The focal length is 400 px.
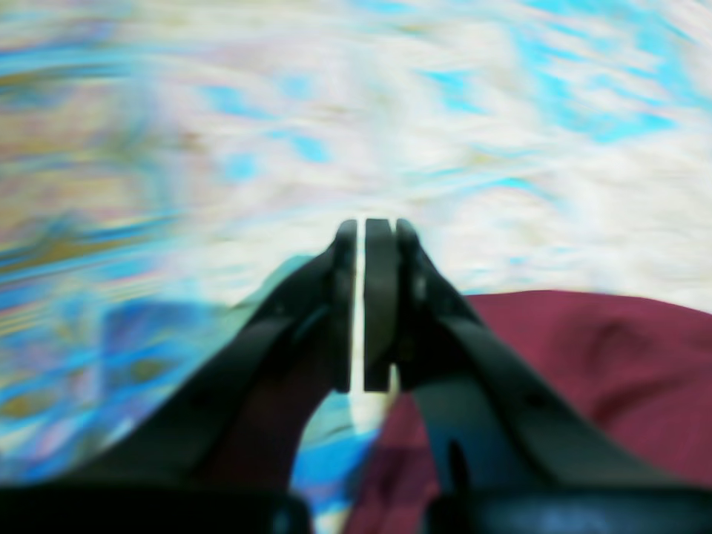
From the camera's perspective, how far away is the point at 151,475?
5.1 cm

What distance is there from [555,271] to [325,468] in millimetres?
130

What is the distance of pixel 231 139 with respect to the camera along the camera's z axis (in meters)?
0.176

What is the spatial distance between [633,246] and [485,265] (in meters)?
0.077

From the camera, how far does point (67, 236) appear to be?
0.530 ft

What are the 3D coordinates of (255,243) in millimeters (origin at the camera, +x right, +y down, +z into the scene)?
(-41, -9, 167)

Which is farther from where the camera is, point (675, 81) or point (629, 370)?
point (675, 81)

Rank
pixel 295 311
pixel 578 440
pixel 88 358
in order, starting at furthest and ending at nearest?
pixel 88 358
pixel 295 311
pixel 578 440

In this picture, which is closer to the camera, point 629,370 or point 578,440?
point 578,440

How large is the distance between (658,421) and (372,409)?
0.130 meters

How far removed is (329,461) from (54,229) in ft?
0.458

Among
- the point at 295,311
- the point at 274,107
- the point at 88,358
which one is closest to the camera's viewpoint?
the point at 295,311

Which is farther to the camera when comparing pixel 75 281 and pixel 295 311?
pixel 75 281

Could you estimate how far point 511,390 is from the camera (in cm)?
6.4

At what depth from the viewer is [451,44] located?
0.199m

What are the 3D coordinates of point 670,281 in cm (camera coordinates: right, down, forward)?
(15.1, 0.7, 18.5)

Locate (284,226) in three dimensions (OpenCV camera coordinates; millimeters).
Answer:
(-30, -17, 170)

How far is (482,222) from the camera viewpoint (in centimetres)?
18.0

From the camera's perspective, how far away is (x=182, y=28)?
0.187m

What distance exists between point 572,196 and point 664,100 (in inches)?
3.34

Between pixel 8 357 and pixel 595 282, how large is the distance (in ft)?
0.786

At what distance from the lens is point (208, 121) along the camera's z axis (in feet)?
0.582

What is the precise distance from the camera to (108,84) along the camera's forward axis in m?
0.178
